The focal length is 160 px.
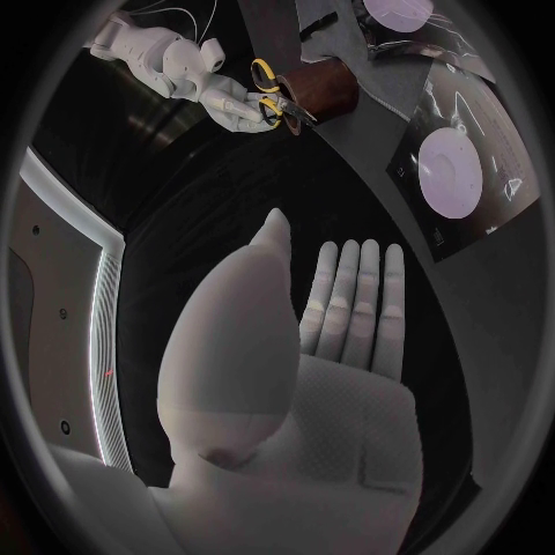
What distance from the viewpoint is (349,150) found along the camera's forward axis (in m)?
0.26

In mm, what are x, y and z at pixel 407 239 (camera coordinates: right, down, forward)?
(218, -52, 209)

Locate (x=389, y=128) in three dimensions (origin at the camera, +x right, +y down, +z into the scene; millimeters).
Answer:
(153, -167, 146)

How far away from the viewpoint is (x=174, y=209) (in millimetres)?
1086

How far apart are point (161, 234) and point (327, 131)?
128.9 centimetres

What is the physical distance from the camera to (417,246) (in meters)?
0.19

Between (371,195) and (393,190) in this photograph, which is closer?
(393,190)

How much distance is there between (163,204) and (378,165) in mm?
1685

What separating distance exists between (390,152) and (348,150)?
0.378 ft

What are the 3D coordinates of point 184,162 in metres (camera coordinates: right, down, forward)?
(-0.865, -0.846, 1.121)

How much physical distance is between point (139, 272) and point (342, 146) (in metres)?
1.44

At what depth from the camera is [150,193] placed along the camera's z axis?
1.12 meters

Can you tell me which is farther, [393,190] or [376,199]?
[376,199]

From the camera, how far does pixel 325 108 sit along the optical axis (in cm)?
16.7

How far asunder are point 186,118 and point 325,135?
1.19 meters

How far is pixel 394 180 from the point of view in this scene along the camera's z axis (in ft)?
0.58

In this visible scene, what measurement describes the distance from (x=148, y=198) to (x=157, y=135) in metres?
0.57

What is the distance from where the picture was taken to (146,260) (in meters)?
0.98

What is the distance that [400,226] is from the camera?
0.22 m

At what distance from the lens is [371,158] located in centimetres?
21.5
